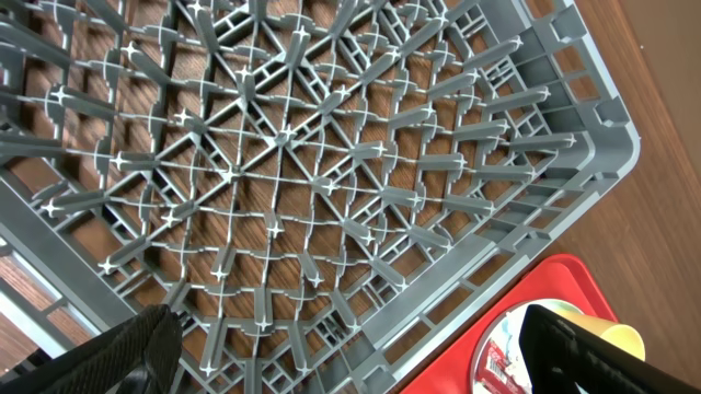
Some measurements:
Judging by eye, the spot at pixel (x=443, y=90) is 36.1 cm from the camera.
Between the spot at pixel (x=369, y=252) and the spot at pixel (x=312, y=278), the nearer to the camera turns out to be the spot at pixel (x=312, y=278).
The depth of the spot at pixel (x=575, y=142) exceeds that of the spot at pixel (x=145, y=183) by 7.2 cm.
distance from the spot at pixel (x=575, y=142) to the spot at pixel (x=312, y=278) is roughly 32.3 cm
